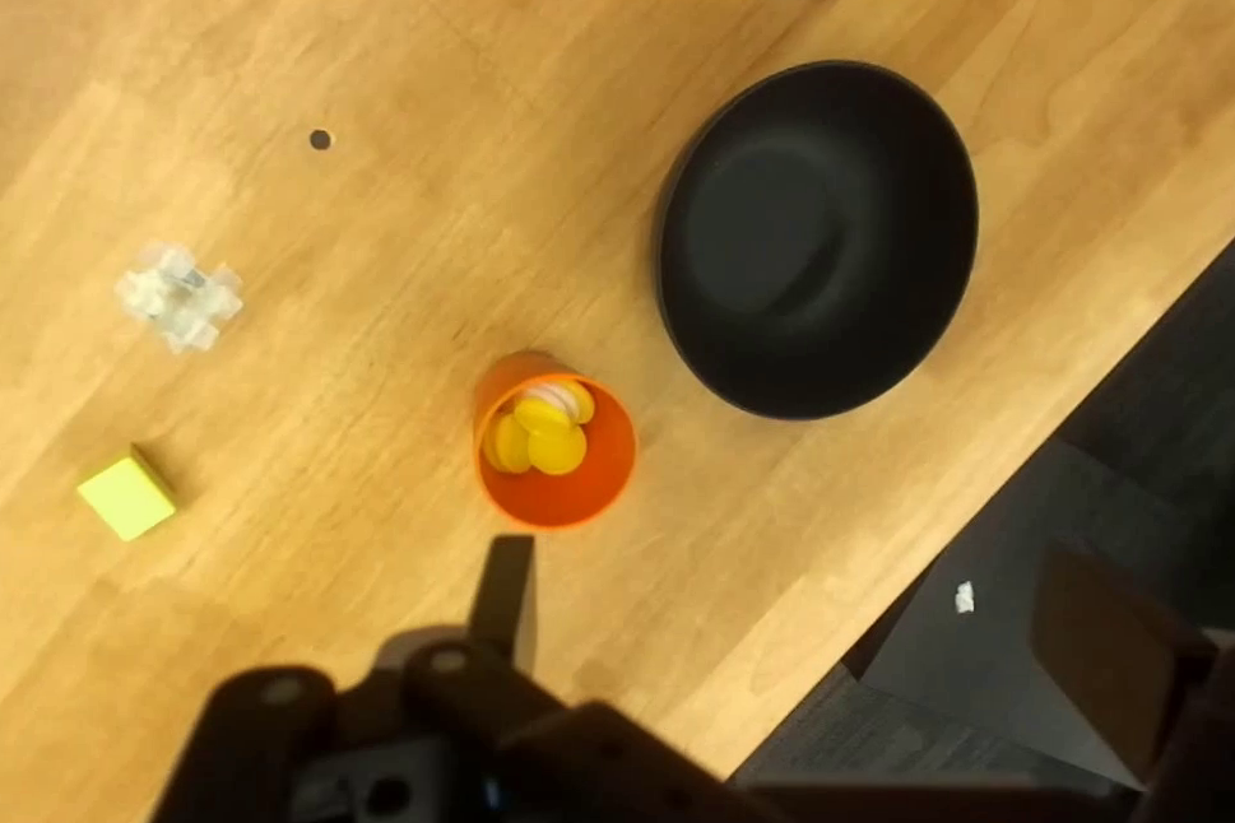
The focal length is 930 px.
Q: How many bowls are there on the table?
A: There is one bowl on the table.
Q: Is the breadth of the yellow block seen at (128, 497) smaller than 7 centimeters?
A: Yes
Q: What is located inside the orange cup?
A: Several round yellow pieces and some pale pinkish ones are inside the orange cup.
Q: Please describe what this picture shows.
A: The picture shows a wooden table from above with a black bowl, an orange cup holding round yellow pieces, a yellow-green block and a translucent whitish object, with dark gripper parts along the lower edge.
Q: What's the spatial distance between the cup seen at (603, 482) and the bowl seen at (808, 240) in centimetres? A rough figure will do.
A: 18
